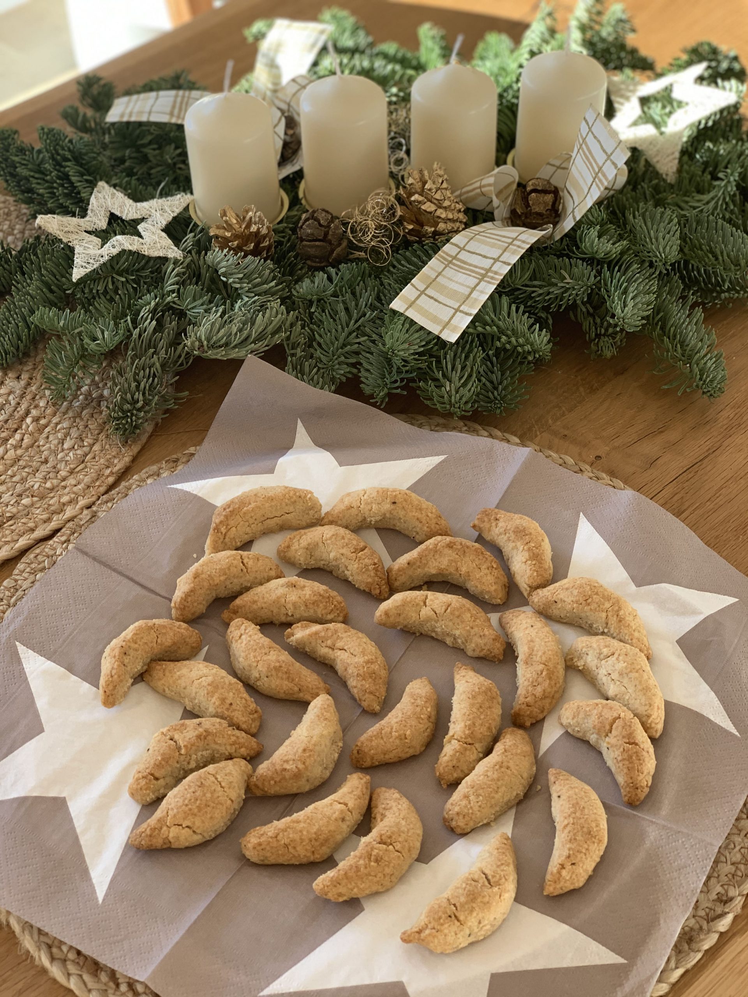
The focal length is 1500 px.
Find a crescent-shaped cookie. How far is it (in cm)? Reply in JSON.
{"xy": [574, 832], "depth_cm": 81.1}
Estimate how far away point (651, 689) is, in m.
0.860
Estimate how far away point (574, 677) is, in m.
0.886
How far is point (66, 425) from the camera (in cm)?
104.0
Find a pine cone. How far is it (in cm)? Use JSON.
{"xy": [430, 205], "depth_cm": 105.3}
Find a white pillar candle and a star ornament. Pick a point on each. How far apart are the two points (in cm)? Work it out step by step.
White pillar candle: at (343, 141), depth: about 106.6 cm
Star ornament: at (120, 242), depth: about 105.7 cm
Offset across the image: about 17.3 cm
Depth offset = 106.6 - 105.7 = 0.9 cm
Distance = sqrt(offset across the image^2 + depth offset^2) = sqrt(17.3^2 + 0.9^2) = 17.3 cm
